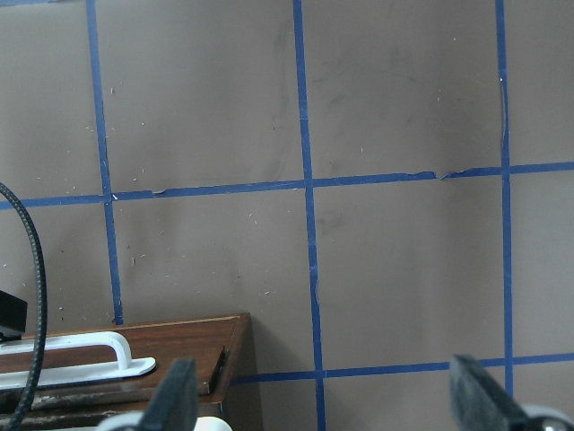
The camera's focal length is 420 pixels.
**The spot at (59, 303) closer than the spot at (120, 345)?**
No

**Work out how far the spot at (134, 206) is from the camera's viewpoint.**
About 50.4 centimetres

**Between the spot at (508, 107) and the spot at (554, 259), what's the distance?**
About 19.5 centimetres

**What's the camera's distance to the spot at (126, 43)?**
About 48.6 centimetres

